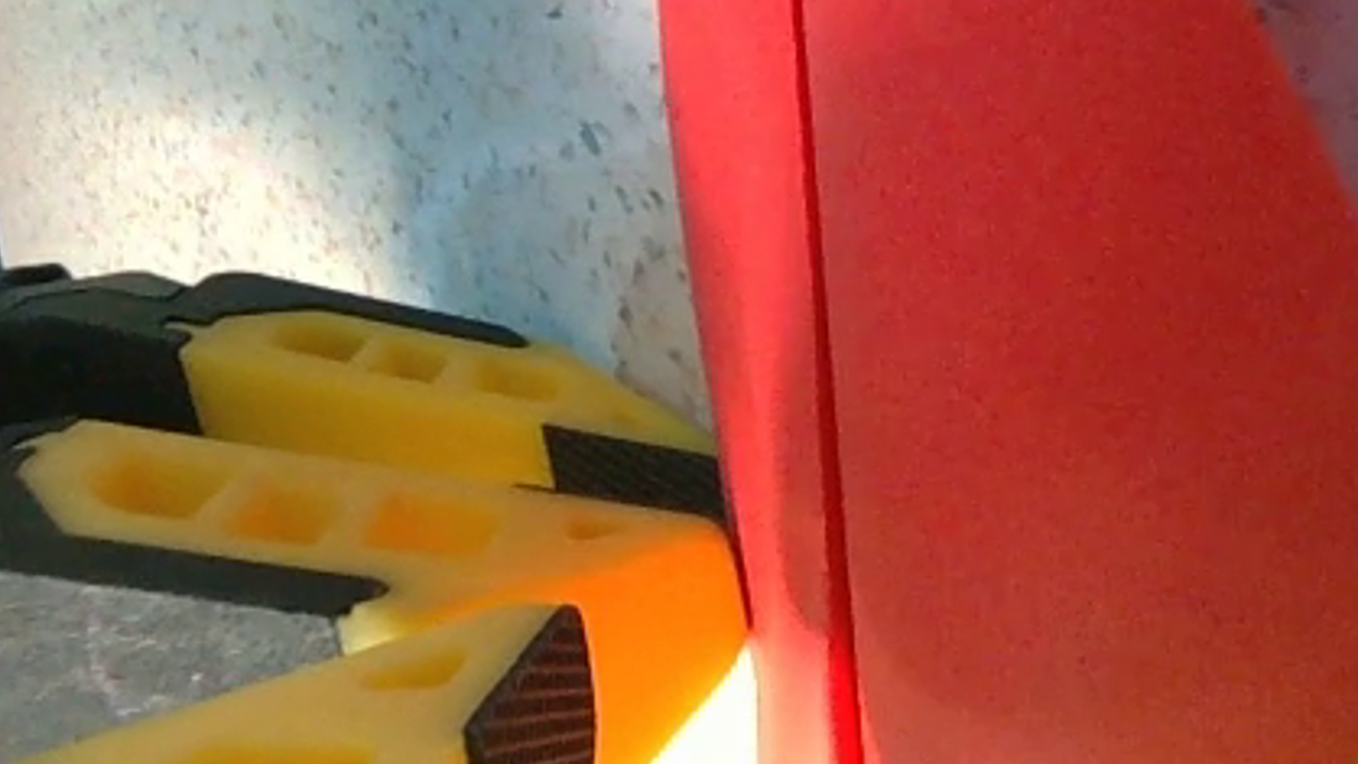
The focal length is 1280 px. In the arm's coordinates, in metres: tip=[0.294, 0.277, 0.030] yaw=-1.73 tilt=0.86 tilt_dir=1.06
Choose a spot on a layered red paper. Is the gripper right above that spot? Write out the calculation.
Layered red paper: pixel (1115, 495)
Where the gripper would land: (895, 668)
Error right in the image: about 0.018 m
Error up in the image: about 0.018 m
Image right, in the arm's axes = (cos(yaw), sin(yaw)) = (cos(-1.73), sin(-1.73)) = (-0.159, -0.987)
Image up, in the arm's axes = (-sin(yaw), cos(yaw)) = (0.987, -0.159)
Move = error right * image right + error up * image up = 0.018 * (-0.159, -0.987) + 0.018 * (0.987, -0.159) = (0.015, -0.021) m
Goal = tip + move = (0.294, 0.277) + (0.015, -0.021) = (0.309, 0.256) m
Distance to move = sqrt(0.015^2 + (-0.021)^2) = 0.026 m
Lined up (within 0.02 m)? 0.026 >= 0.02, so no
